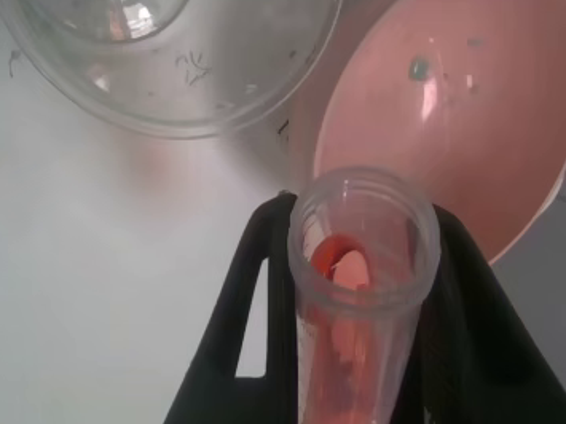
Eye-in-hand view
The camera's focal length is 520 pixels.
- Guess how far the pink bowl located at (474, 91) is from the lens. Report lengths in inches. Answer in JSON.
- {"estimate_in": 11.1}
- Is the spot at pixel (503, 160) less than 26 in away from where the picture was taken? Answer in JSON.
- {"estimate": true}
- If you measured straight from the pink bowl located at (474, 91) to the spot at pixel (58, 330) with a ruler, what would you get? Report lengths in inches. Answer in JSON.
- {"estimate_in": 9.8}
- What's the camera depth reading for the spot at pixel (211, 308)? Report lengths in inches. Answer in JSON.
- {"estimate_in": 11.5}
